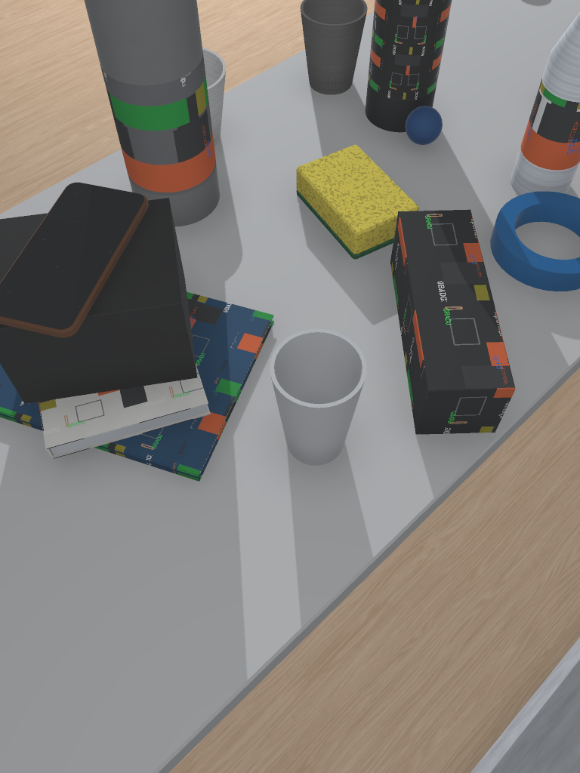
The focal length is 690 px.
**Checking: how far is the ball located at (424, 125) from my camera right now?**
approximately 73.5 cm

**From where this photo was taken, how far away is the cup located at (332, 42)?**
approximately 75.8 cm

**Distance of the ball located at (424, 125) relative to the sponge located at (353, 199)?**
approximately 14.4 cm

